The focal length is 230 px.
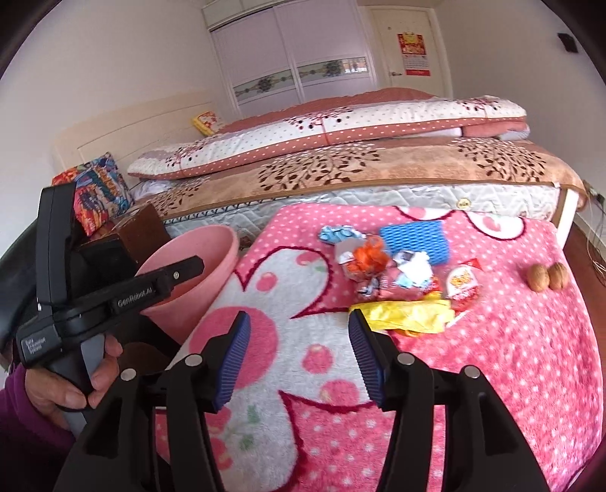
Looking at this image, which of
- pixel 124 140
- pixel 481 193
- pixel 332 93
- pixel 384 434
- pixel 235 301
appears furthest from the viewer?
pixel 332 93

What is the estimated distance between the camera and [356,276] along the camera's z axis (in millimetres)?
264

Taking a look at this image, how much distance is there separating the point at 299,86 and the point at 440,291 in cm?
283.9

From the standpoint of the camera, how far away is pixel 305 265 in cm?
32.3

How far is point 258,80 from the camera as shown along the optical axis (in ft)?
7.191

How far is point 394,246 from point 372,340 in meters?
0.206

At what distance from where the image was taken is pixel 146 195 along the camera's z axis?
0.992 m

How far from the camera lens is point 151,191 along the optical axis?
0.973 m

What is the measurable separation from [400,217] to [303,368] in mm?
269

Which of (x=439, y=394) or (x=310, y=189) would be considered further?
(x=310, y=189)

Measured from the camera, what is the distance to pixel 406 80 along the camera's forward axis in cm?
227.8

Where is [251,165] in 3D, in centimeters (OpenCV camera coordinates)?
(-18.3, -33.9, 80.3)

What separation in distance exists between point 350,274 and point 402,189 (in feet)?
1.334

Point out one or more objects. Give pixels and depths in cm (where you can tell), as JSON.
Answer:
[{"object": "light blue wrapper", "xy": [335, 233], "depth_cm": 32.7}, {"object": "orange scrap", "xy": [369, 256], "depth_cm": 24.2}, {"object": "red-and-white packet", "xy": [462, 284], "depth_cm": 20.5}, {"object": "blue foam net", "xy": [413, 237]}, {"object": "yellow wrapper", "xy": [413, 314], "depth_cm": 18.1}]

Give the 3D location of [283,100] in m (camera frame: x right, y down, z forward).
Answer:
(-0.209, -1.879, 2.339)

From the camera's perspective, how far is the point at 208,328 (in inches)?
10.25

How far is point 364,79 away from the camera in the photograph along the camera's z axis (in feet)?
6.565

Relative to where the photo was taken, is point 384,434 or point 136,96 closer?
point 384,434
